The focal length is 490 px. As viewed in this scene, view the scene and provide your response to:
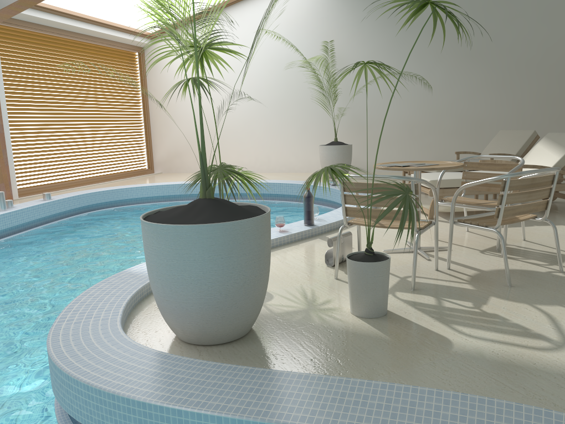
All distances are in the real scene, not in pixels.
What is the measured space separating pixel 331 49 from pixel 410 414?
9152mm

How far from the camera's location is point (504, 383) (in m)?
2.00

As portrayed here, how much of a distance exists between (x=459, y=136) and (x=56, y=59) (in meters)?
8.06

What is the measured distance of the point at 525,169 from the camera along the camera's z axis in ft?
18.8

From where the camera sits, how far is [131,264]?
4.95 metres

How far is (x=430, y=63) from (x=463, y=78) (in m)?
0.70

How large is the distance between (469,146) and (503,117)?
80 cm

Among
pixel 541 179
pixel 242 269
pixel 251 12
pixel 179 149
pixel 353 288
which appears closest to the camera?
pixel 242 269

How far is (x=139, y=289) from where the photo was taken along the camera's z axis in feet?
10.2

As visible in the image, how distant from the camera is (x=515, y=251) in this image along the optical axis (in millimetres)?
3957

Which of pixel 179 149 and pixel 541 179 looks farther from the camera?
pixel 179 149

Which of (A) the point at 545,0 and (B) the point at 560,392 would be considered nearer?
(B) the point at 560,392

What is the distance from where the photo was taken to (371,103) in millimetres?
10238

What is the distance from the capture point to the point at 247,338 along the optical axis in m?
2.52

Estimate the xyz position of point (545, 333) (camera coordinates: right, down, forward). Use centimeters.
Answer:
(131, 61, 245)

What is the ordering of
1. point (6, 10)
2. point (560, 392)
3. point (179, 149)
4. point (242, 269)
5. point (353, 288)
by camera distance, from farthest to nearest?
point (179, 149) > point (6, 10) > point (353, 288) > point (242, 269) > point (560, 392)

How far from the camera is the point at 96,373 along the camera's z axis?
2.05 meters

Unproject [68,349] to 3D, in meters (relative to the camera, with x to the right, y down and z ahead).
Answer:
(-0.99, 0.64, 2.29)

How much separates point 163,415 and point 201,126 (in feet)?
4.32

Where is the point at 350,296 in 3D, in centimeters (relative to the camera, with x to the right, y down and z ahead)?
(38, 48, 278)

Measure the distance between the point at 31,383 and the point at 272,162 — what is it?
884 centimetres

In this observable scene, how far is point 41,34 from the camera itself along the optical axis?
362 inches

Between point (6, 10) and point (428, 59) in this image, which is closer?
point (6, 10)
